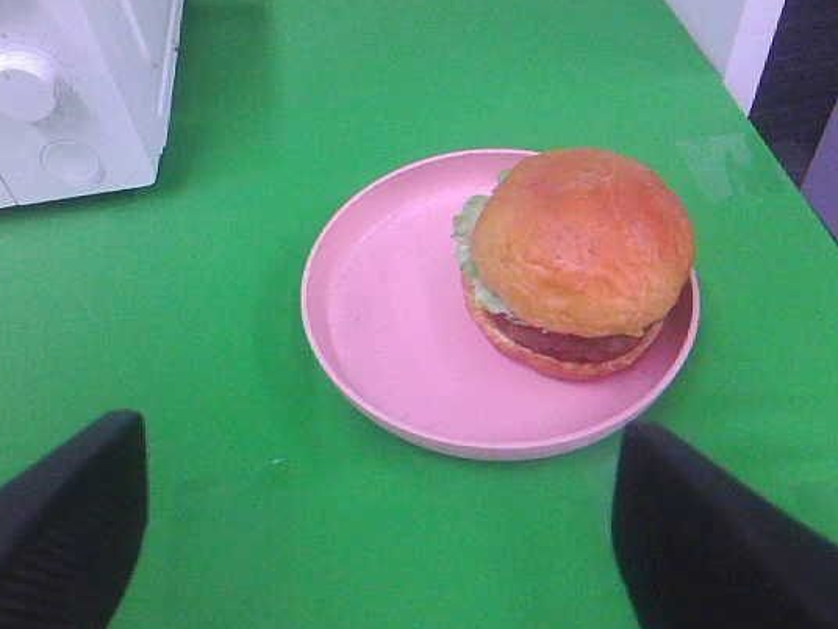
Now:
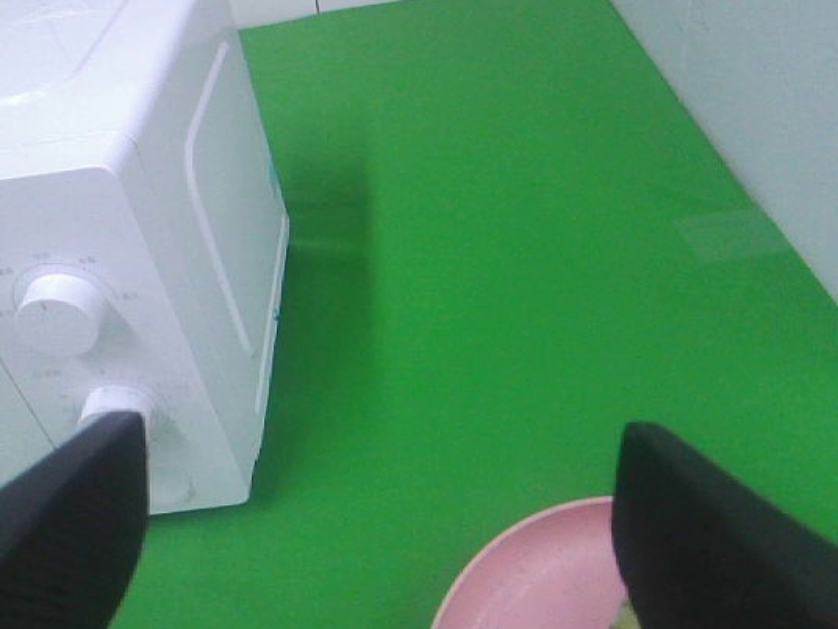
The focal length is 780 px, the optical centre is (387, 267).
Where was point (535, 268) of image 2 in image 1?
[421, 5]
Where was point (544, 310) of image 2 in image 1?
[427, 38]
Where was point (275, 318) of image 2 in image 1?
[175, 49]
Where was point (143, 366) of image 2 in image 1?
[42, 32]
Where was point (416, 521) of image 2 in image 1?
[306, 196]
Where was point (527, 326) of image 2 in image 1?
[411, 50]
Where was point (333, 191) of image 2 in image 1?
out of view
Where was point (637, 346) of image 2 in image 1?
[506, 61]
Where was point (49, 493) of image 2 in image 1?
on the gripper
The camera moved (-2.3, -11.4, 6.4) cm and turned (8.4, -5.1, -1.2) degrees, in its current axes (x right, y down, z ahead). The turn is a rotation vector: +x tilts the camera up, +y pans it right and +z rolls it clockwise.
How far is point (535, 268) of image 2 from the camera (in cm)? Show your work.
In image 1: (421, 5)
Lens distortion: small
Without the rotation = (421, 5) rotated by (-8.4, 5.1, 1.2) degrees = (493, 127)
Parallax in y = 127 - 268 = -141 px
Pixels from centre = 127 - 267 = -140 px
Depth = (focal length * move down - pixels from centre * move ahead) / parallax = (780 * (-11.4) - (-140) * 6.4) / (-141) = (-8892 - (-896)) / (-141) = -7996 / (-141) = 56.7 cm
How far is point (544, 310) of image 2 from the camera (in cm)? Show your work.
In image 1: (427, 38)
Lens distortion: small
Without the rotation = (427, 38) rotated by (-8.4, 5.1, 1.2) degrees = (498, 158)
Parallax in y = 158 - 310 = -152 px
Pixels from centre = 158 - 267 = -109 px
Depth = (focal length * move down - pixels from centre * move ahead) / parallax = (780 * (-11.4) - (-109) * 6.4) / (-152) = (-8892 - (-697.6)) / (-152) = -8194.4 / (-152) = 53.9 cm
